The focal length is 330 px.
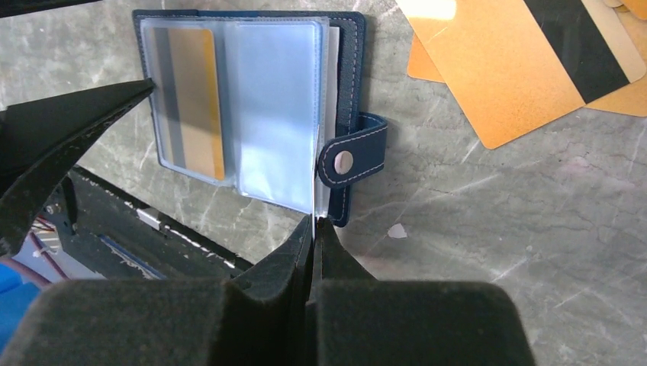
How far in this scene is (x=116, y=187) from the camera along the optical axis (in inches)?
11.74

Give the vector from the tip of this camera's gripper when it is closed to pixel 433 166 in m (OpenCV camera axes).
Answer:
(0.053, -0.025, 0.002)

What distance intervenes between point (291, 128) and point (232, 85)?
4.2cm

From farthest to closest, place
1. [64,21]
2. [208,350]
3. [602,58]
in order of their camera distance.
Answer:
[64,21] > [602,58] > [208,350]

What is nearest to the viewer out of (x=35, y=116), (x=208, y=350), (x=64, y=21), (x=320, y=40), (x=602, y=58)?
(x=208, y=350)

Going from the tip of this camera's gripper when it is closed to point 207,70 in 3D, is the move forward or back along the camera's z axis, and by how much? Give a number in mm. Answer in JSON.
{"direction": "forward", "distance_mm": 28}

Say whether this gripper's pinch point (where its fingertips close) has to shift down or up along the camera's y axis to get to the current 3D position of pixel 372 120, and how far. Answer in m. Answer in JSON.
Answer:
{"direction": "up", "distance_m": 0.047}

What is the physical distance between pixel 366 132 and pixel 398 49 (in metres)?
0.04

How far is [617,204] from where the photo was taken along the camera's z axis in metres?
0.12

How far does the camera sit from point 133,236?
1.005 feet

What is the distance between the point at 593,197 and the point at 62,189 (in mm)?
419

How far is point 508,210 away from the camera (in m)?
0.14

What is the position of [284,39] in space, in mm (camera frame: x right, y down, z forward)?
(-21, -65, 151)

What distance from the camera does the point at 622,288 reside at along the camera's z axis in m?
0.13

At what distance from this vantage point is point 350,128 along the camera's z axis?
0.510ft

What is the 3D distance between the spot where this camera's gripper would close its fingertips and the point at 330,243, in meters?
0.04

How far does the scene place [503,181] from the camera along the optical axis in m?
0.14

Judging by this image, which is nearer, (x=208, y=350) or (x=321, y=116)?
(x=208, y=350)

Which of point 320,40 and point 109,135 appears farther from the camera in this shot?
point 109,135

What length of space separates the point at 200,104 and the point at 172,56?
0.03 metres

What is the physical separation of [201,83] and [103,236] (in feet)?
0.81

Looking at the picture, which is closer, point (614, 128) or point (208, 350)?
point (208, 350)

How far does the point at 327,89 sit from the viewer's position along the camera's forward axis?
15.3cm

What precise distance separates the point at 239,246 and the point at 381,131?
0.477ft

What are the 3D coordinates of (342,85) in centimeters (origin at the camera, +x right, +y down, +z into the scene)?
(0.6, -4.4, 15.1)

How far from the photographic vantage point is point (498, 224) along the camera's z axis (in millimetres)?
146

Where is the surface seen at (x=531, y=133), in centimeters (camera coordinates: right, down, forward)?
(7.9, -1.9, 12.8)
